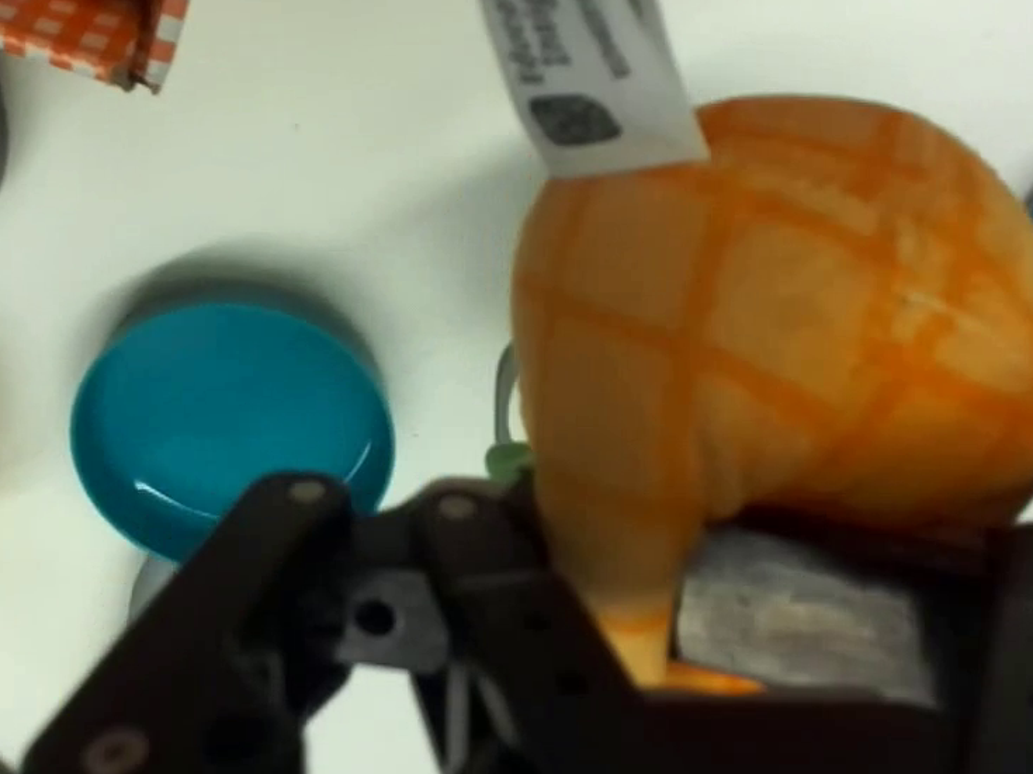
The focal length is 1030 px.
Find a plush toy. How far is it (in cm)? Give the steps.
Pixel: (798, 337)
Endpoints: (535, 486), (1026, 215)
Apparent span = sqrt((1026 - 535)^2 + (486 - 215)^2) = 561 px
Physical span ≈ 6.7 cm
Distance = focal length * physical span / apparent span = 1030 * 6.7 / 561 = 12.3 cm
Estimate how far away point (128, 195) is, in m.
0.346
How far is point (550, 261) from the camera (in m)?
0.129
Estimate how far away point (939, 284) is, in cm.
11.4
